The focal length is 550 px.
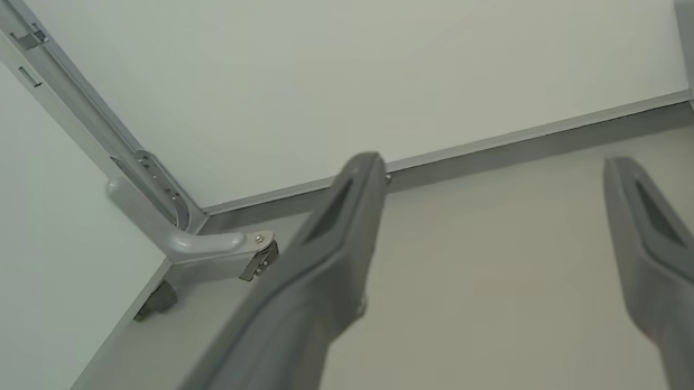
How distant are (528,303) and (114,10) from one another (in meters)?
0.761

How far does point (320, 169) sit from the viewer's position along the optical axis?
40.20 inches

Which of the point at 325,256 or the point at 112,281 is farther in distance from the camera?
the point at 112,281

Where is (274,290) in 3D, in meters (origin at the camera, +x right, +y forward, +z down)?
(-0.010, 0.085, 0.013)

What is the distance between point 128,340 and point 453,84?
0.738 metres

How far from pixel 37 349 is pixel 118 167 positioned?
290mm

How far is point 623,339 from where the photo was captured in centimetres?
58.7

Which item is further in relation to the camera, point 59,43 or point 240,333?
point 59,43

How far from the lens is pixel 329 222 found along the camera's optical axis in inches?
3.88

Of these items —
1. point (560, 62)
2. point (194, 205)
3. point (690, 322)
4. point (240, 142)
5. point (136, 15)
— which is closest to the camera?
point (690, 322)

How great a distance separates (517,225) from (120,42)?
2.290 feet

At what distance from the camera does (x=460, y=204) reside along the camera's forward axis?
35.75 inches

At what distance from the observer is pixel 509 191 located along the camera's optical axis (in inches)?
34.23

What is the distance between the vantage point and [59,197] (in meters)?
0.931

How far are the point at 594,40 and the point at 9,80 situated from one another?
0.845 meters

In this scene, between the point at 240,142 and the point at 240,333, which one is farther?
the point at 240,142

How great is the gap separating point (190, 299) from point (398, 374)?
50.7 cm

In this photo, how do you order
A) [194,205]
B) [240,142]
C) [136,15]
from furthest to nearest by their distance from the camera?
[194,205] → [240,142] → [136,15]

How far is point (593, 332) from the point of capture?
0.618m

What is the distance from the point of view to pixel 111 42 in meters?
0.960

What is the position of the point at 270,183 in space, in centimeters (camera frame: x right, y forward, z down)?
(-13.7, 108.1, -2.3)

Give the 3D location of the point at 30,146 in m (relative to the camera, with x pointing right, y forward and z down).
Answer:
(-0.452, 0.903, -0.075)

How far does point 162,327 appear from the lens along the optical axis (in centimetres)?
108.6
